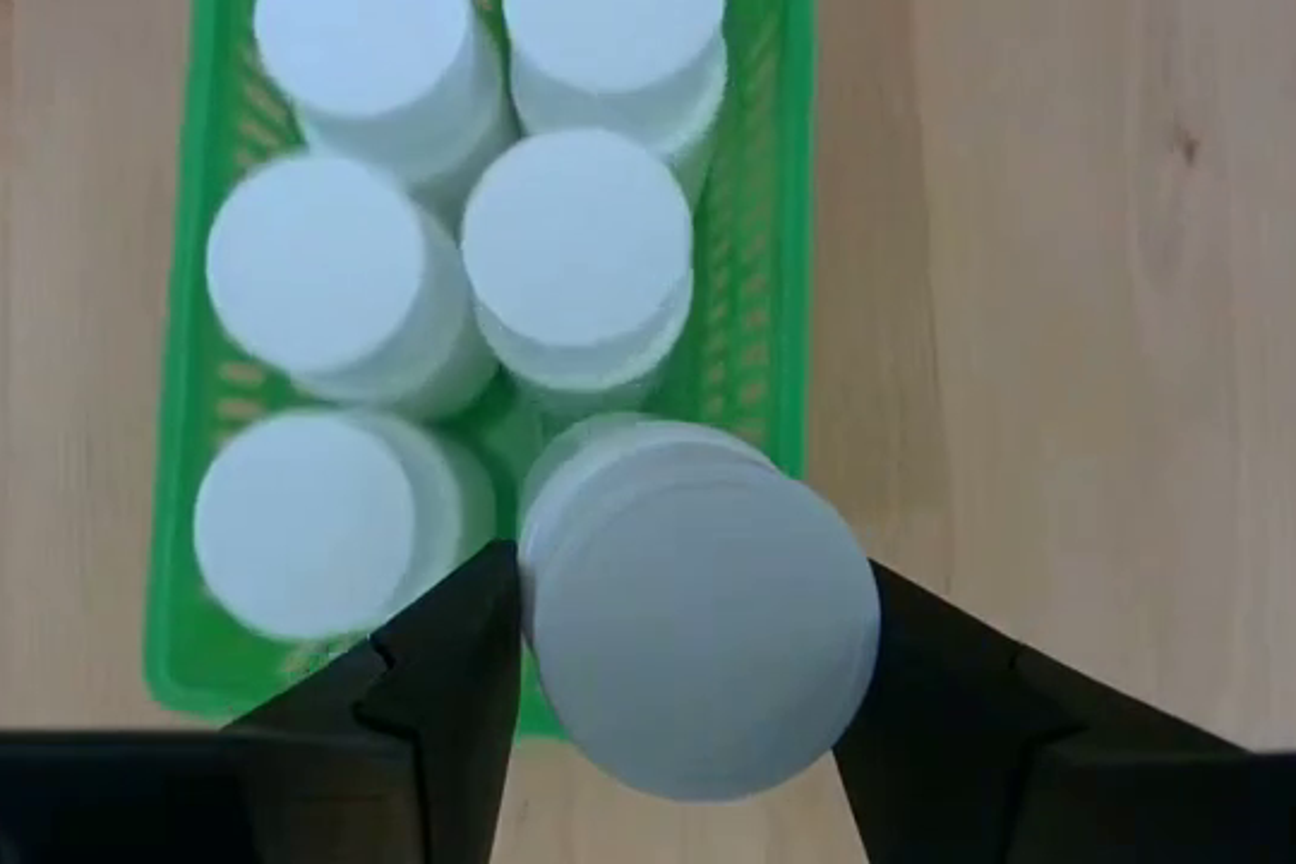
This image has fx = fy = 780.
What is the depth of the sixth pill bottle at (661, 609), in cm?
7.9
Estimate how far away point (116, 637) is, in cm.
19.3
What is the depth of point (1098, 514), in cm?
18.6
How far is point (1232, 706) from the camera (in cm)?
18.1
